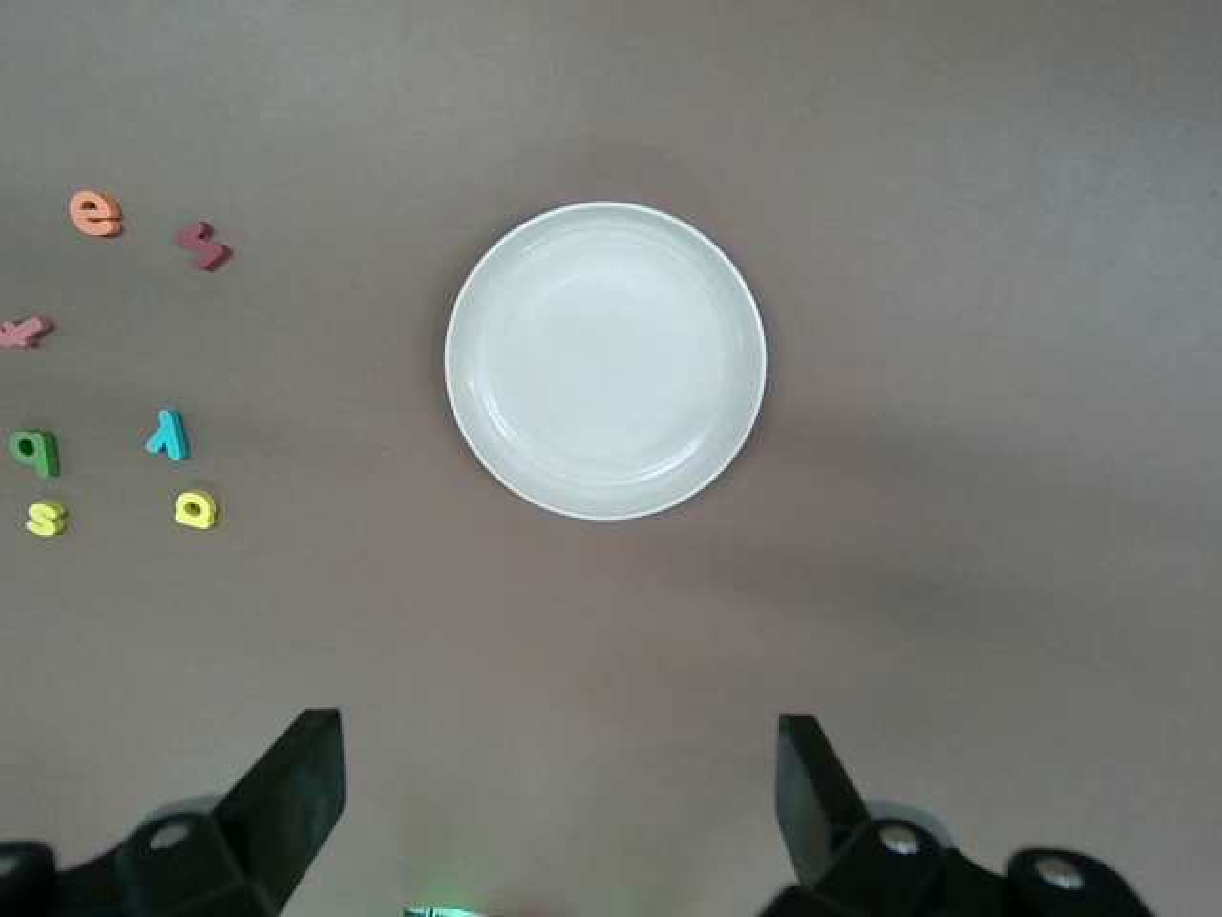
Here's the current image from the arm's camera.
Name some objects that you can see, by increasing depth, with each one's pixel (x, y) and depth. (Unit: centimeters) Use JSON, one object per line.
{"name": "white plate", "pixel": [604, 360], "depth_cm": 47.5}
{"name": "blue letter", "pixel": [170, 438], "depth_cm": 49.5}
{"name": "yellow letter", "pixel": [46, 516], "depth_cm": 51.3}
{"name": "yellow letter", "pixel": [197, 509], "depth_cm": 51.9}

